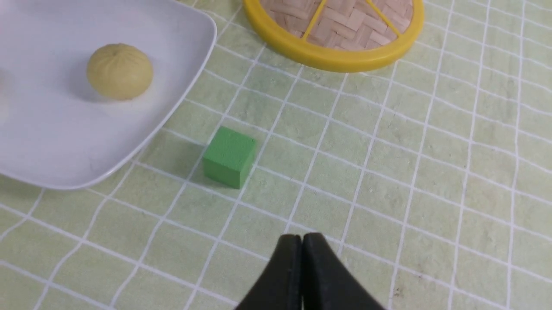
### Estimate the camera's range to the surface at 478,209. In inches, please.
14.7

### How far does the camera sit from the surface at 365,66 in inches?
17.3

### How do the surface at 37,245 and the surface at 277,255 compare, which is closer to the camera?
surface at 277,255

